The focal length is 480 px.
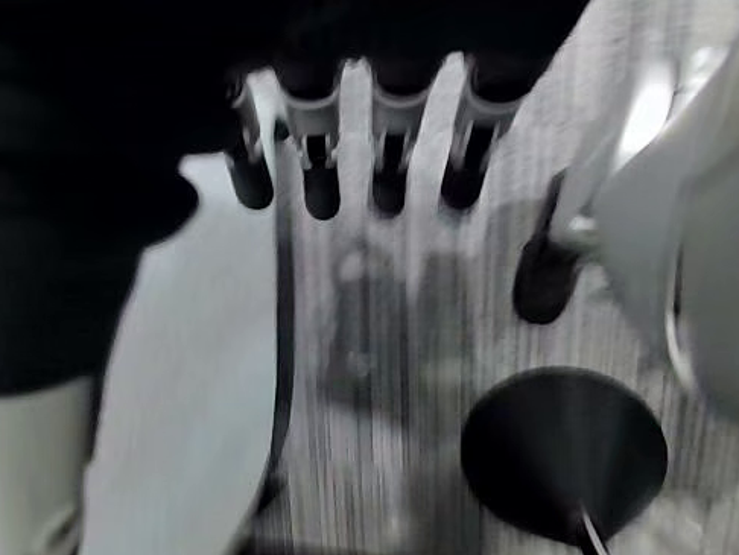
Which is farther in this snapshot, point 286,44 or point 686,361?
point 686,361

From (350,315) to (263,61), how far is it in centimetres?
56.5

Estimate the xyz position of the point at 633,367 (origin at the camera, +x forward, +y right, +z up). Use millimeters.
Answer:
(591, 310, -106)

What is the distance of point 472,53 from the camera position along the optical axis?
0.079 metres

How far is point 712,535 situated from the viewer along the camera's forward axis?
2.000 ft

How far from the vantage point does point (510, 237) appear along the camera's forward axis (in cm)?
58.5

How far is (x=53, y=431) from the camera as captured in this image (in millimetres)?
91

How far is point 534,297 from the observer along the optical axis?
58.2cm

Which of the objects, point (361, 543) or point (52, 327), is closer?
point (52, 327)

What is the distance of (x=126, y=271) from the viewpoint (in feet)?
0.274

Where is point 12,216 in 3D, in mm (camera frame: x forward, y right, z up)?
(57, -44, 8)

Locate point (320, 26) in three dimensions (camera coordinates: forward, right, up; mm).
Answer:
(64, -7, 33)

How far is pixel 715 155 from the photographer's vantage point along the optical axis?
15.8 centimetres

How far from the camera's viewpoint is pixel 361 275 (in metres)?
0.614

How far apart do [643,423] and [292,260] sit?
1.532 ft

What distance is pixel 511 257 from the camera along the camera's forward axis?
58.8 cm

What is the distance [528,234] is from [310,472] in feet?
1.405

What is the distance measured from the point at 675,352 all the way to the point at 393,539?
1.888ft

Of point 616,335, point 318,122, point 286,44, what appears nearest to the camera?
point 286,44

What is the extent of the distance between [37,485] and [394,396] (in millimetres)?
561

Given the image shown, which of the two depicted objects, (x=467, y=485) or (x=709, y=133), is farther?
(x=467, y=485)

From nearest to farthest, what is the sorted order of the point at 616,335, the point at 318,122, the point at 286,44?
the point at 286,44
the point at 318,122
the point at 616,335

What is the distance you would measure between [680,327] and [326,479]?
1.881ft
